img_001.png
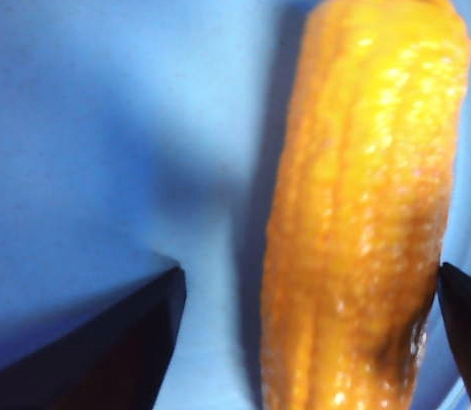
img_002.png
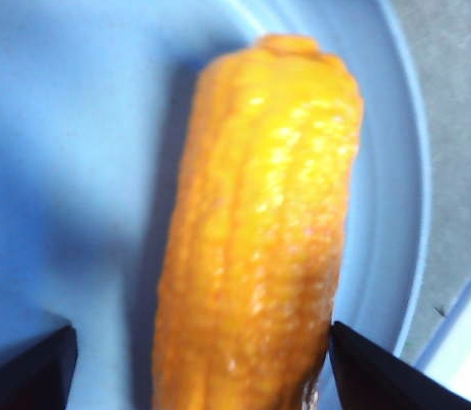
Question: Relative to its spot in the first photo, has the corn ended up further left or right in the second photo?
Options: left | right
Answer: left

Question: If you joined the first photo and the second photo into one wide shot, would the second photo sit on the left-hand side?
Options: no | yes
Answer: no

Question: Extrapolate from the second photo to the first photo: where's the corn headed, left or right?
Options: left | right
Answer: right

